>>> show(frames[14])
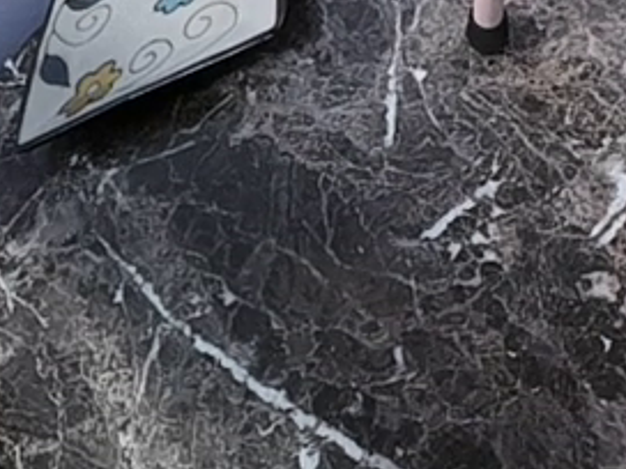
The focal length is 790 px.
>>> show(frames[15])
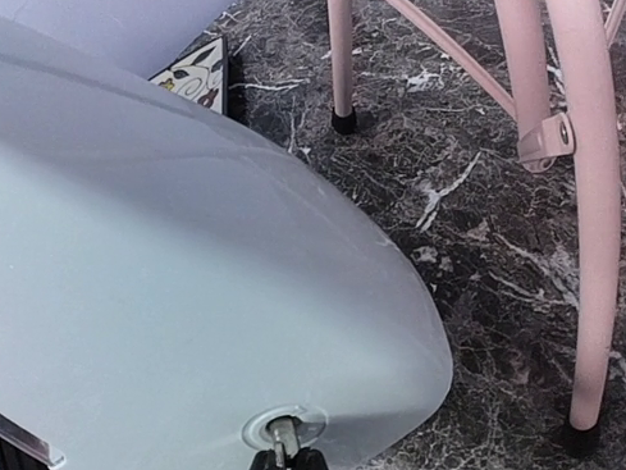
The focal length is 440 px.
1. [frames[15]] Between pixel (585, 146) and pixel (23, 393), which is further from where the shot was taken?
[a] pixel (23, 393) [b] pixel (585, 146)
[b]
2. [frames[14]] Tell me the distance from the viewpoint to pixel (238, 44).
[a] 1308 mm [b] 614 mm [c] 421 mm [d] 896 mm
[c]
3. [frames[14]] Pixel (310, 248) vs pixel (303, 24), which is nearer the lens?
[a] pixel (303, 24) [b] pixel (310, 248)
[b]
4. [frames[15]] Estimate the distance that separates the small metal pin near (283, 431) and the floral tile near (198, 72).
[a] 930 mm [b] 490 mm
[b]
